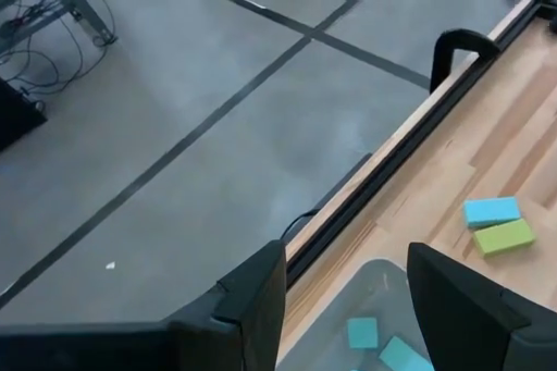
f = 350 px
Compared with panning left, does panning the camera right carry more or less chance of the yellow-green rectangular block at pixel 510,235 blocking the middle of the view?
More
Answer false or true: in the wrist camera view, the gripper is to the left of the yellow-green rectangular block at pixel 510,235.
True
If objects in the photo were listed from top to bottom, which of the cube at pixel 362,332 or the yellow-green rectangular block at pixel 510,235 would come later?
The cube
